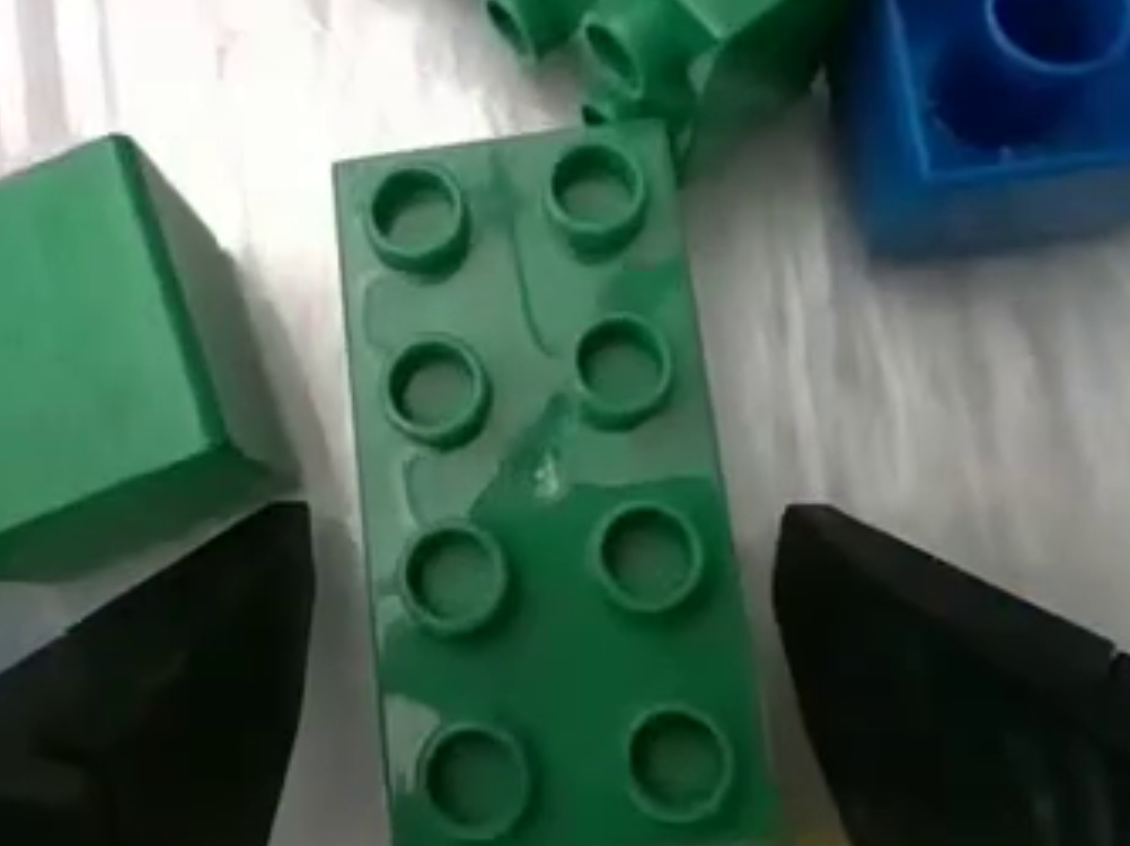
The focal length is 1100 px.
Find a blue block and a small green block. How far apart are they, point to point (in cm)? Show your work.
Blue block: pixel (1064, 72), depth: about 9.2 cm
Small green block: pixel (566, 692), depth: about 9.2 cm
Gap across the image: about 6.7 cm
Depth gap = 9.2 - 9.2 = 0.0 cm
Total distance = sqrt(gap across the image^2 + depth gap^2) = sqrt(6.7^2 + 0.0^2) = 6.7 cm
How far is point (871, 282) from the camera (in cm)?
11.4
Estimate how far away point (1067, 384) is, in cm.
10.9
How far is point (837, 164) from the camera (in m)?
0.117
